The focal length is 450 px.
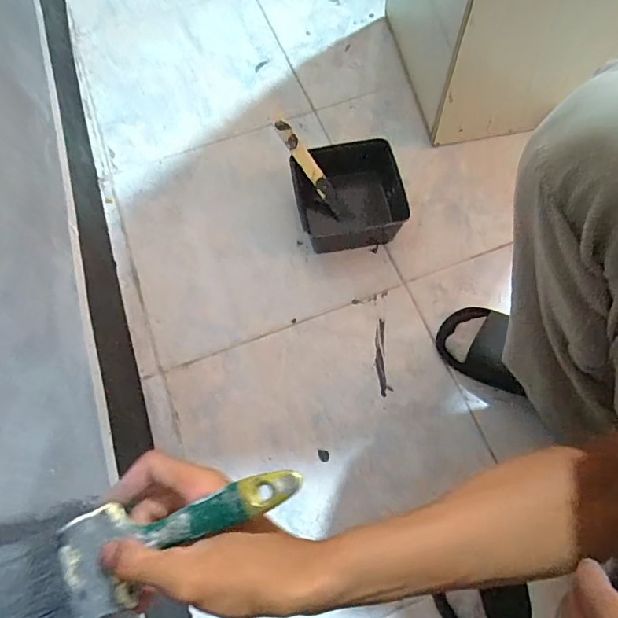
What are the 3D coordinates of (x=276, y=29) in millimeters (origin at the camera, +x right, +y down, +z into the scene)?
(-65, -561, 903)

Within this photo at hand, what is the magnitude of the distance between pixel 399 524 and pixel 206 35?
3.169 feet

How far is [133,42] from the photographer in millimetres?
912

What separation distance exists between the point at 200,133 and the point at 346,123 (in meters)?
0.273

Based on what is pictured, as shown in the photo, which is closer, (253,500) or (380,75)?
(253,500)

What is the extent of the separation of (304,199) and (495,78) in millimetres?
339

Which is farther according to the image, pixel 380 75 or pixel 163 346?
pixel 380 75

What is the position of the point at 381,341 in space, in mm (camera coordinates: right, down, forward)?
(108, 48, 665)

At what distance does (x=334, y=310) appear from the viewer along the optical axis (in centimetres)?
69.1

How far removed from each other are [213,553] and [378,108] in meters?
0.789

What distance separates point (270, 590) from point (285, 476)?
6.4 centimetres

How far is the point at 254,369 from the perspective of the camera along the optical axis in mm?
659

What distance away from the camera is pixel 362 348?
663 mm

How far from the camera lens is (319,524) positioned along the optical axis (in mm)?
576

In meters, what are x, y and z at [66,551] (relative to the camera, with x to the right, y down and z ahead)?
(-0.157, 0.157, 0.291)

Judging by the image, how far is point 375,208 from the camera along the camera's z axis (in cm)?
72.6

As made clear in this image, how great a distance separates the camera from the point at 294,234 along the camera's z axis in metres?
0.730

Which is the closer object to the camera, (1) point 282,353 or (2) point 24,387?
(2) point 24,387

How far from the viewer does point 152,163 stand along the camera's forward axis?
807 mm

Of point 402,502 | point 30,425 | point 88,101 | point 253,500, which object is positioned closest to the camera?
point 253,500

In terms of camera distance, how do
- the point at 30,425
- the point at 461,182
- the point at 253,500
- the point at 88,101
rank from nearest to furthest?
the point at 253,500, the point at 30,425, the point at 461,182, the point at 88,101

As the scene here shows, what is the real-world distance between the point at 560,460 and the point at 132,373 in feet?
1.805

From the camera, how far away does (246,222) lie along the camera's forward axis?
2.436 feet
